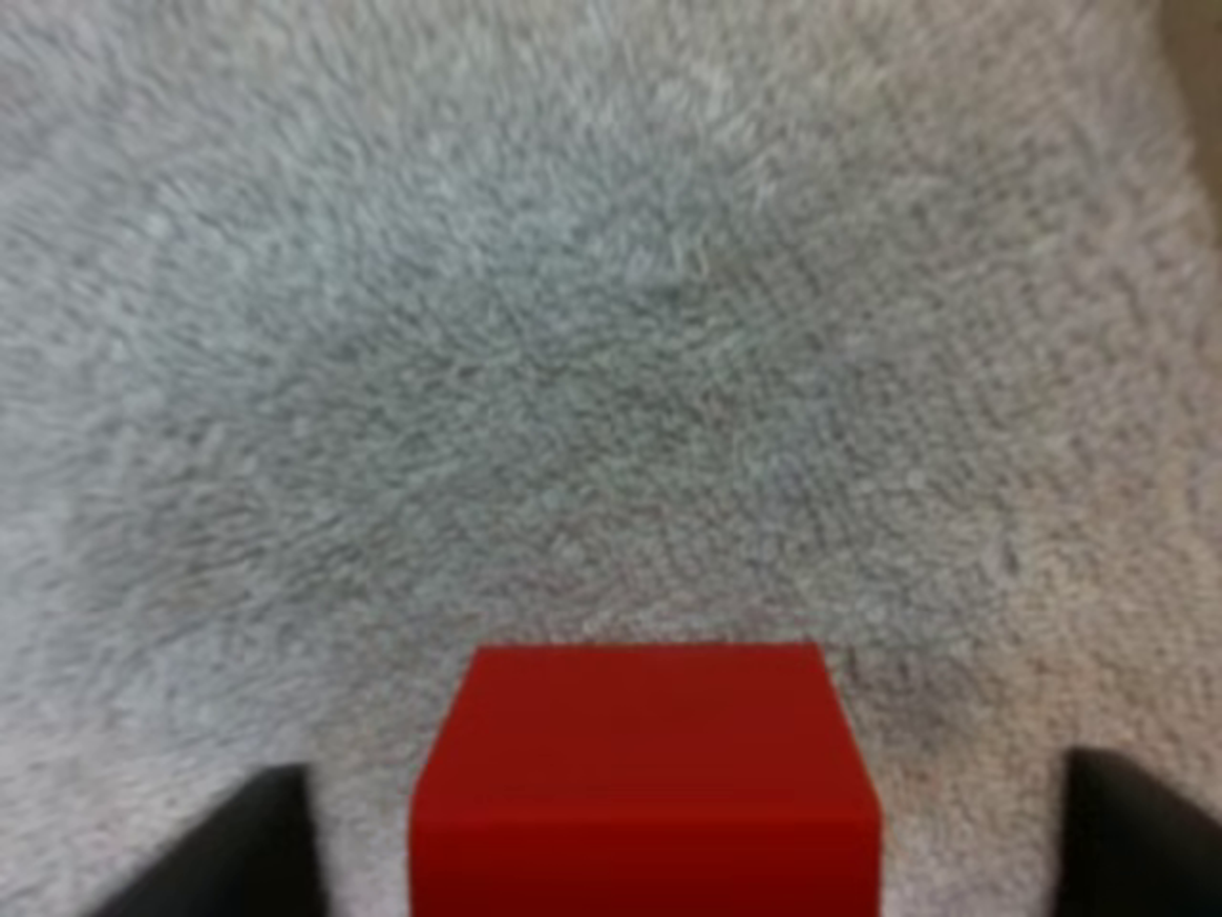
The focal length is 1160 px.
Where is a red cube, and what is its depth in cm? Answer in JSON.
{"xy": [625, 782], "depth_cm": 9.7}
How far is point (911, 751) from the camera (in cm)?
13.7
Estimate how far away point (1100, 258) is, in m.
0.125
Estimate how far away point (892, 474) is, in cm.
12.9
